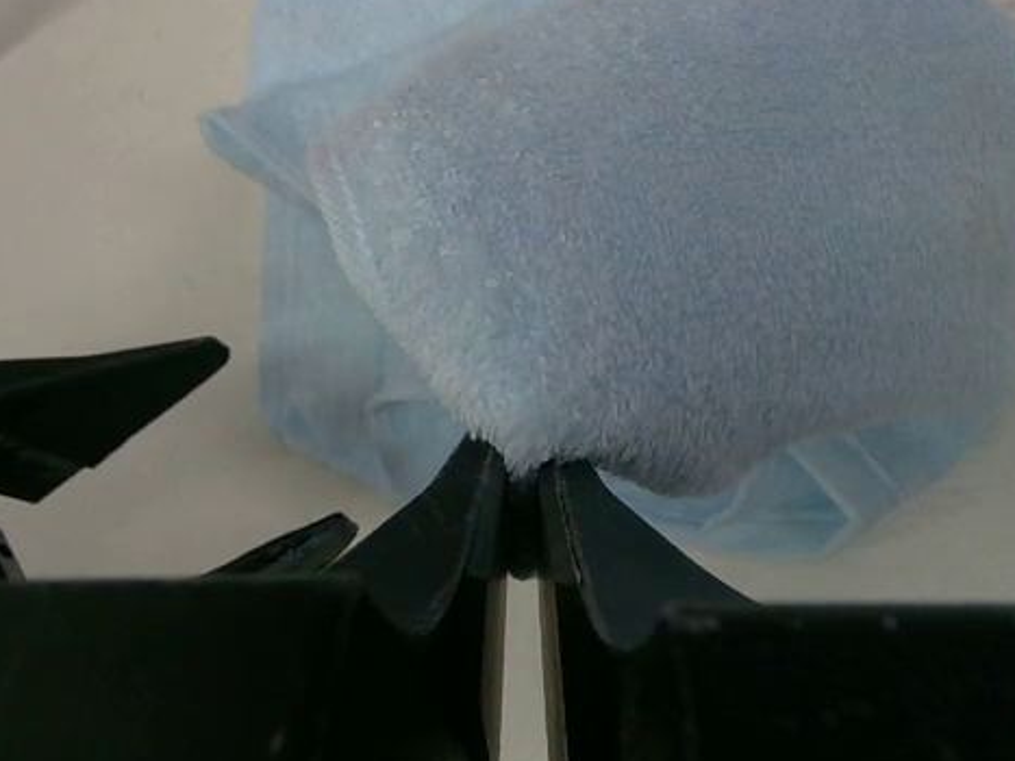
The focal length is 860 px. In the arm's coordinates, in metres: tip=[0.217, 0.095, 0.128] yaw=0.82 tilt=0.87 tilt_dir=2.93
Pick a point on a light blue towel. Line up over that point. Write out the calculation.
Light blue towel: pixel (592, 207)
Where the gripper would land: (734, 341)
Error right in the picture ≈ 0.004 m
Error up in the picture ≈ 0.039 m
Picture right, in the arm's axes = (cos(yaw), sin(yaw)) = (cos(0.82), sin(0.82)) = (0.682, 0.731)
Picture up, in the arm's axes = (-sin(yaw), cos(yaw)) = (-0.731, 0.682)
Move = error right × picture right + error up × picture up = 0.004 × (0.682, 0.731) + 0.039 × (-0.731, 0.682) = (-0.026, 0.030) m
New position = tip + move = (0.217, 0.095) + (-0.026, 0.030) = (0.191, 0.125) m
Length of the move = √((-0.026)² + 0.030²) = 0.040 m
Lined up already (within 0.02 m)? 0.040 ≥ 0.02, so no
